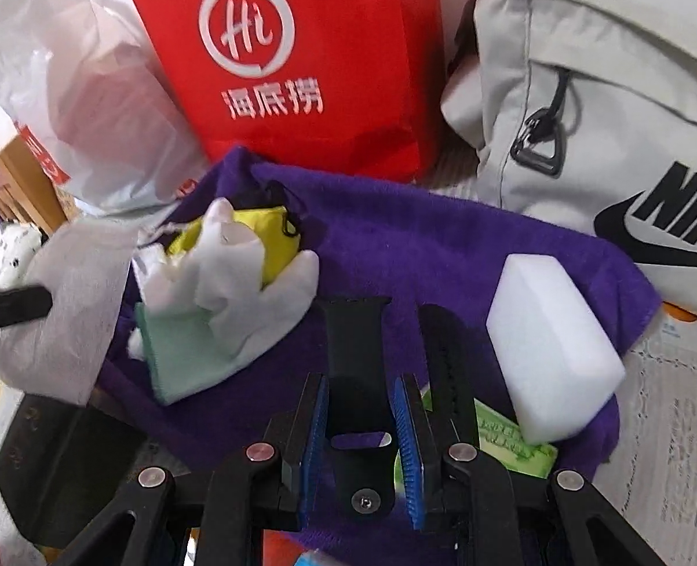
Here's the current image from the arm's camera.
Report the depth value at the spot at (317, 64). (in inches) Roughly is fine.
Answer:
About 8 inches from the camera.
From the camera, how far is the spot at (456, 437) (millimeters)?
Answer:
I'd estimate 85 millimeters.
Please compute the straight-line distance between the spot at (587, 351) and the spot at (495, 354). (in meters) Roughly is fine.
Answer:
0.07 meters
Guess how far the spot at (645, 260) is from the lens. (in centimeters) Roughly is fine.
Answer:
The camera is 16 centimeters from the spot at (645, 260).
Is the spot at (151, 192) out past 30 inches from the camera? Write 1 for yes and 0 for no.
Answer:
0
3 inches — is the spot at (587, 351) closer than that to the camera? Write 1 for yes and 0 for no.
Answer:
0
